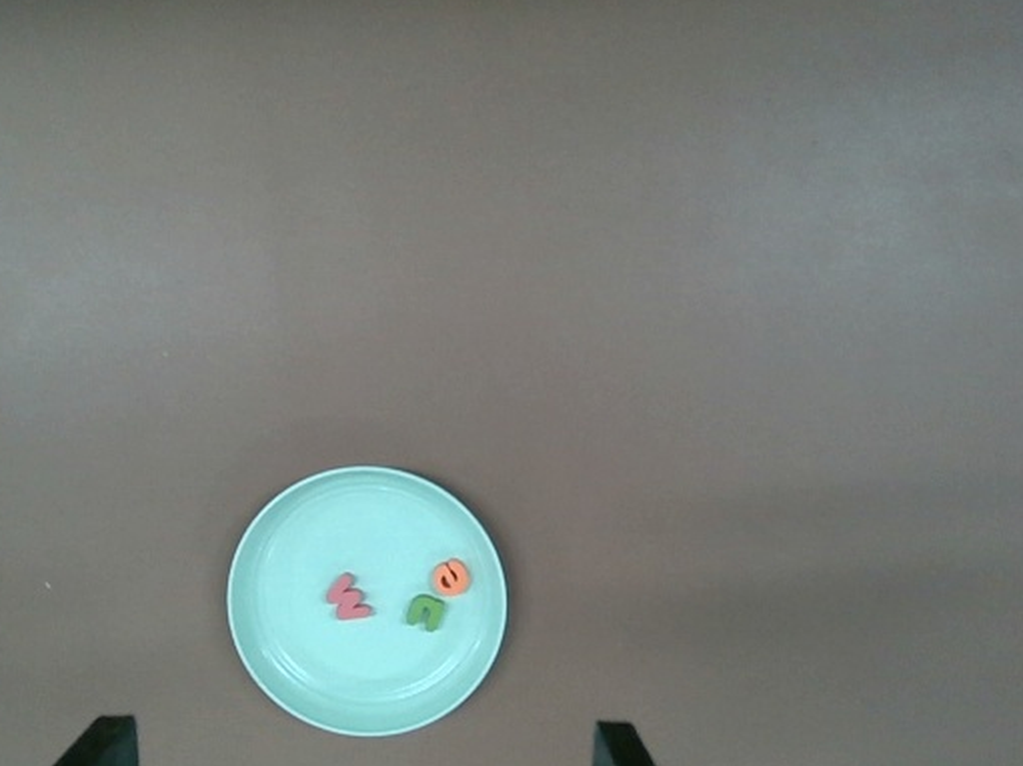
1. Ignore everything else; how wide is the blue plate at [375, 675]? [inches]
7.8 inches
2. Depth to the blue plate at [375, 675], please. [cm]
57.5 centimetres
